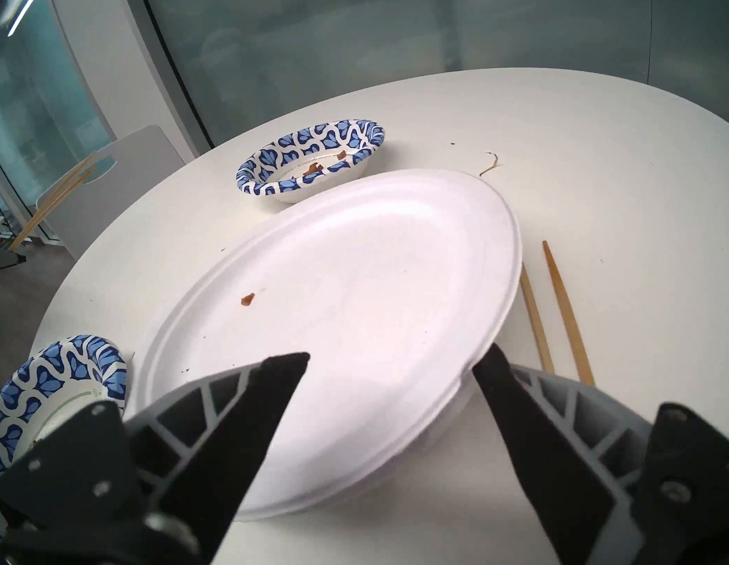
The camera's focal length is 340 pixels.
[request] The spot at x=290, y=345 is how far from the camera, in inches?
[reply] 8.4 inches
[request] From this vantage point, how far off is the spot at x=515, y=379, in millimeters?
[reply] 93 millimeters
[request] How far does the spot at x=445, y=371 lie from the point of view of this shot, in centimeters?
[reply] 12.4 centimeters
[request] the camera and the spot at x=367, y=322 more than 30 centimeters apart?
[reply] no
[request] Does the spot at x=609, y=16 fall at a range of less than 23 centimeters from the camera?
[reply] no
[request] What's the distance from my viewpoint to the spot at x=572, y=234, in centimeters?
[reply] 23.3 centimeters
